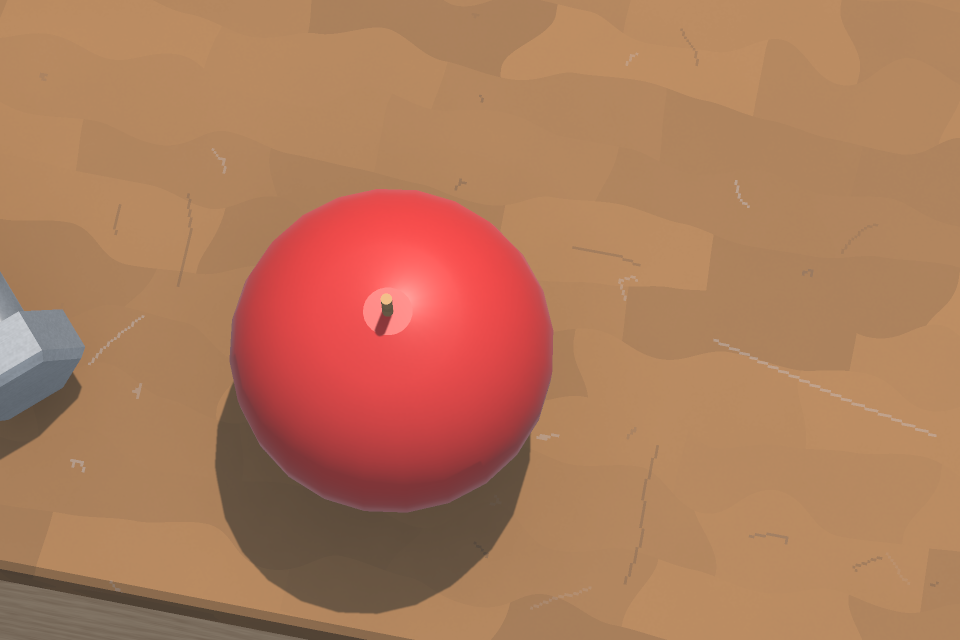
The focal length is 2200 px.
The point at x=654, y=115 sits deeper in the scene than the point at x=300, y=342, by 8.5 cm.
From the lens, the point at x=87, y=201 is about 57.1 cm away.
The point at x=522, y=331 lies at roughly 50.3 cm from the camera.
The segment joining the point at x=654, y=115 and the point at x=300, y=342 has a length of 13.5 cm.
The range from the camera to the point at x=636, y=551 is 54.9 cm.
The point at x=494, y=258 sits 50.6 cm from the camera.
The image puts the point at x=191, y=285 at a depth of 56.6 cm.
